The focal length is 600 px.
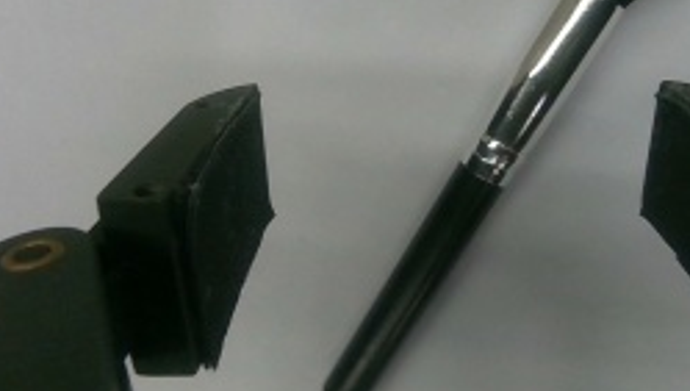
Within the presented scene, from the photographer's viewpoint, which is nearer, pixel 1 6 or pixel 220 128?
pixel 220 128

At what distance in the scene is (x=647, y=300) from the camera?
0.441ft

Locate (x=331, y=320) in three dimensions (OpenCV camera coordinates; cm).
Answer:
(-0.3, 3.2, 16.2)

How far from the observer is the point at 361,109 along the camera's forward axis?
14.6 centimetres

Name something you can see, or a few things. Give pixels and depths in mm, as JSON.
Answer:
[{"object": "makeup brush", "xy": [480, 176], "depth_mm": 131}]

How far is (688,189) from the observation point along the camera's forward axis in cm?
8.8

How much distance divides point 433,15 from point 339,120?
0.034m

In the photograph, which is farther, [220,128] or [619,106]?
[619,106]

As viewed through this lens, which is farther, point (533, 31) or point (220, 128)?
point (533, 31)

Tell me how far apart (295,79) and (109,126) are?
5.6 cm

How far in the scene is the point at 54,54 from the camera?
170 mm

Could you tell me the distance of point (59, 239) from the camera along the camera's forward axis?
0.077 meters

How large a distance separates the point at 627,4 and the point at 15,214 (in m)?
0.174

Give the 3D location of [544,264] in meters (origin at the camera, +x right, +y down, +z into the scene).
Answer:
(0.047, 0.016, 0.141)

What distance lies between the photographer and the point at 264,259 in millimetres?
164

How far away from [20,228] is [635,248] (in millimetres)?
169

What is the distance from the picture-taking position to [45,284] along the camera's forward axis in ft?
0.228

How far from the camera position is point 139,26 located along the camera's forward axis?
16.0 cm
